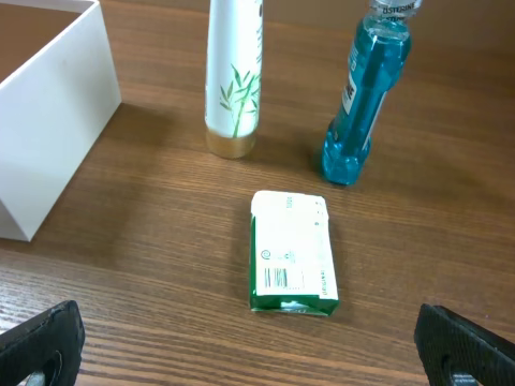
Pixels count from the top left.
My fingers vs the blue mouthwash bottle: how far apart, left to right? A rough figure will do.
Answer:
Right by 80 millimeters
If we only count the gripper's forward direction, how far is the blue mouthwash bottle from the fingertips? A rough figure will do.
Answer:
176 millimeters
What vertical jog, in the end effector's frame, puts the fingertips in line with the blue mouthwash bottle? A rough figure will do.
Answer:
Up by 65 millimeters
